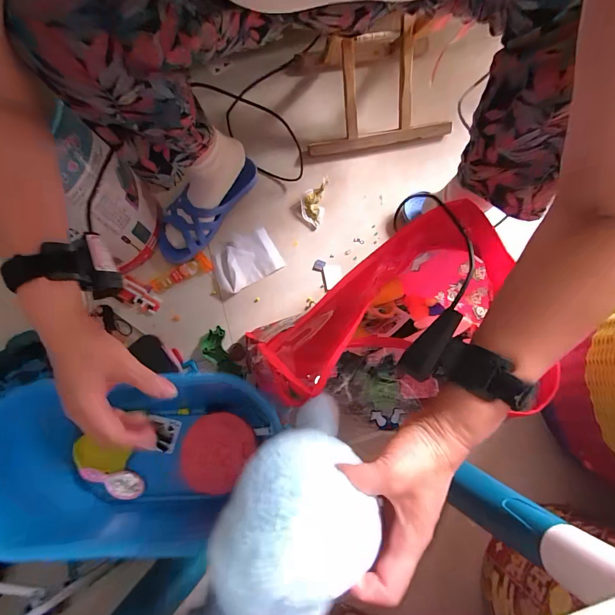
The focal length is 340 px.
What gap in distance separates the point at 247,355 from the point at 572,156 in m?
0.531

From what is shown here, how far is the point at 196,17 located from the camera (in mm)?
325

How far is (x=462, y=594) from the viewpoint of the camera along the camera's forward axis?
522 millimetres

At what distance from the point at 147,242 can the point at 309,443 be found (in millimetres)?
555

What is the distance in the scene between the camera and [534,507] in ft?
1.047

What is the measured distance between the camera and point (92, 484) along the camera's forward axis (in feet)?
1.888

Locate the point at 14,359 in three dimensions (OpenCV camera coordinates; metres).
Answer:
(-0.539, 0.095, 0.624)

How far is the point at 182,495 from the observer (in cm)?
57.2

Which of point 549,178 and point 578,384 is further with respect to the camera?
point 578,384

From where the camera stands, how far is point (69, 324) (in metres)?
0.321

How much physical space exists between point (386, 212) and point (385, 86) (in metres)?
0.299

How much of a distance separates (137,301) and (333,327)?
1.528 ft

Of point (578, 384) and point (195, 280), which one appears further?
point (195, 280)

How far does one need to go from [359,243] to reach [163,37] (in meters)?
0.465

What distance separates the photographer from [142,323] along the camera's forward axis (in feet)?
2.163

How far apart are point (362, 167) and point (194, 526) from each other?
741mm

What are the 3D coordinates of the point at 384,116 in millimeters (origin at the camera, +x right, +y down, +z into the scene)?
(176, -434, 771)

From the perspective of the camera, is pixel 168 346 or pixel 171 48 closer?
pixel 171 48

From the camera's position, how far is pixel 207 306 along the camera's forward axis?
0.667 metres

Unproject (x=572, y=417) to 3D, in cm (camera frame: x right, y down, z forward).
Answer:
(38.2, 15.8, 49.0)

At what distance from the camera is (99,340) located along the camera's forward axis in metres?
0.329

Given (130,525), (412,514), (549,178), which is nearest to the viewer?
(412,514)

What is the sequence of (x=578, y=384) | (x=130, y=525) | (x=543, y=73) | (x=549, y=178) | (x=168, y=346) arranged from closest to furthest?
(x=543, y=73) → (x=549, y=178) → (x=578, y=384) → (x=130, y=525) → (x=168, y=346)
